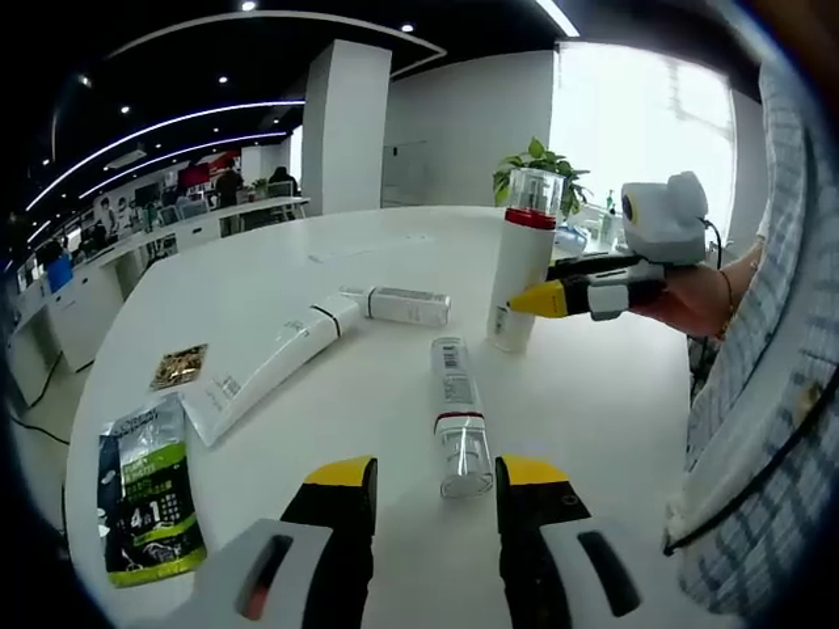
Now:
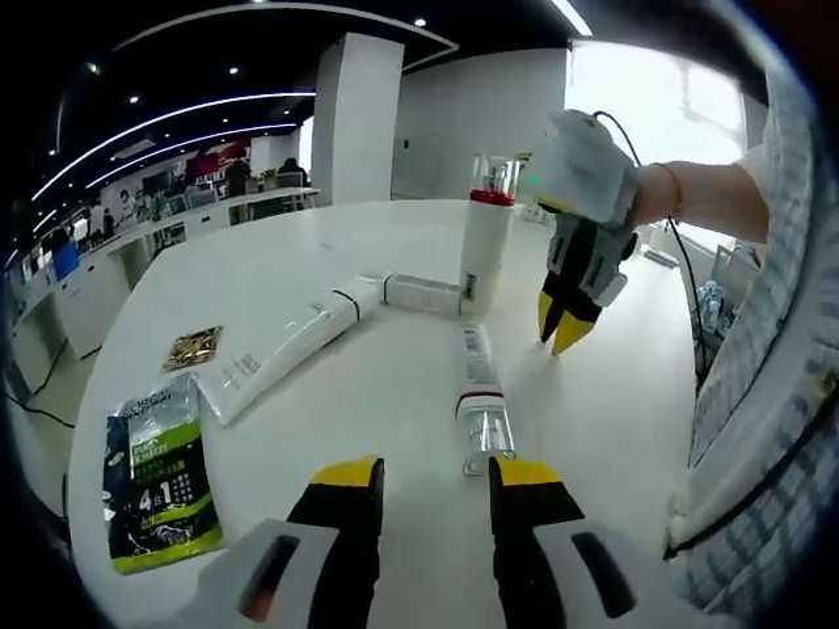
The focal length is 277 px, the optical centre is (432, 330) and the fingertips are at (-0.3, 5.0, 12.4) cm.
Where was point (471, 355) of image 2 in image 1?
[450, 373]
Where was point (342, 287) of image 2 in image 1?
[322, 303]
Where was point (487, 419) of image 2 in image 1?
[464, 442]
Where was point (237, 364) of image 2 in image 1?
[220, 385]
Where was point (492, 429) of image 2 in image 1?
[469, 452]
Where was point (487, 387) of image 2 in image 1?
[465, 407]
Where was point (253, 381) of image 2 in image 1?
[235, 402]
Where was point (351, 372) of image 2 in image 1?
[331, 391]
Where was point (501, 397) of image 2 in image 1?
[480, 417]
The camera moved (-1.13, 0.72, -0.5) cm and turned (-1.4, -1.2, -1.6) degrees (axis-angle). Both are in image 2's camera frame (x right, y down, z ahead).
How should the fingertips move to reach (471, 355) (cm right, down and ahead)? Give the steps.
Same point in image 1: (450, 373)
Lens distortion: small
With the camera's turn undone = (450, 373) rotated by (1.4, 1.2, 1.6) degrees = (455, 367)
Parallax in x = 455 - 471 = -16 px
Pixels from centre = 455 - 432 = 23 px
Depth = (focal length · move right - pixels from centre · move ahead) / parallax = (277 · (-1.13) - 23 · (-0.5)) / (-16) = (-313.01 - (-11.5)) / (-16) = -301.51 / (-16) = 18.8 cm
Right of the camera = (x - centre x) · depth / focal length = (471 - 432) · 18.8 / 277 = 2.6 cm
Down from the camera = (y - centre y) · depth / focal length = (355 - 330) · 18.8 / 277 = 1.7 cm
From the fingertips = (right, down, depth) - fingertips = (2.6, 1.7, 18.8) - (-0.3, 5.0, 12.4) = (2.9, -3.3, 6.4) cm
Between the fingers? no
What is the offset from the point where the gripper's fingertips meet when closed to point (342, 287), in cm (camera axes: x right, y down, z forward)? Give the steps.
Same point in image 1: (322, 303)
Lens distortion: too large to triangulate
Depth ≈ 25.8 cm
Right of the camera ≈ -8.7 cm
Down from the camera ≈ -4.1 cm
From the fingertips = (right, down, depth) - fingertips = (-8.7, -4.1, 25.8) - (-0.3, 5.0, 12.4) = (-8.4, -9.1, 13.4) cm
Between the fingers? no
